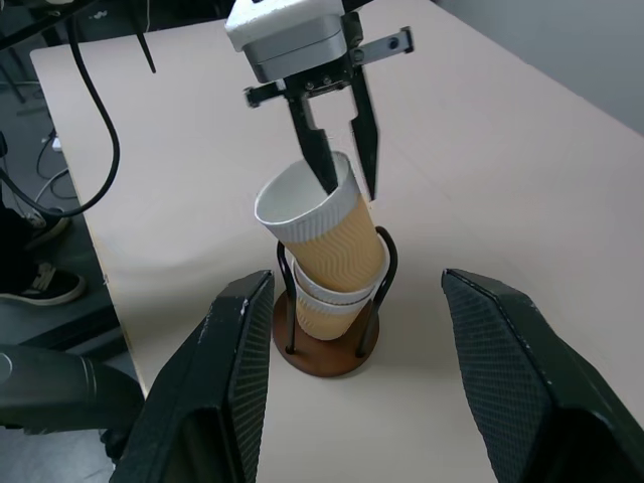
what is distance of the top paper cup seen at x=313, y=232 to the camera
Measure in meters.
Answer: 0.249 meters.
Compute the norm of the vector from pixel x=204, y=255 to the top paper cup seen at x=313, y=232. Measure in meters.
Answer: 0.217 meters.
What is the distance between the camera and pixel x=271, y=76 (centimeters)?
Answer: 18.3 centimeters.
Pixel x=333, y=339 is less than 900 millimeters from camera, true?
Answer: Yep.
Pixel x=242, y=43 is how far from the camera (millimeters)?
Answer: 169 millimeters.
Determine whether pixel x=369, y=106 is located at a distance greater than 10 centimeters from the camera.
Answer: Yep.
